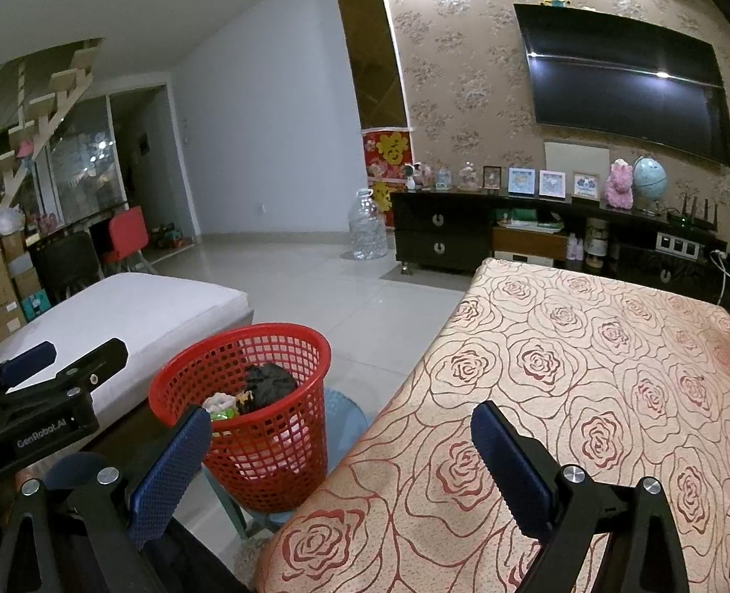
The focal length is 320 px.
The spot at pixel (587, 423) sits 0.3 m from the camera.
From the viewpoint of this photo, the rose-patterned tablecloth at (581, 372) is 0.3 m away.
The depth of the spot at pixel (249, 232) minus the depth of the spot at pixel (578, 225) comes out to 1.7 m.
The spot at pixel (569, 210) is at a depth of 1.2 m.
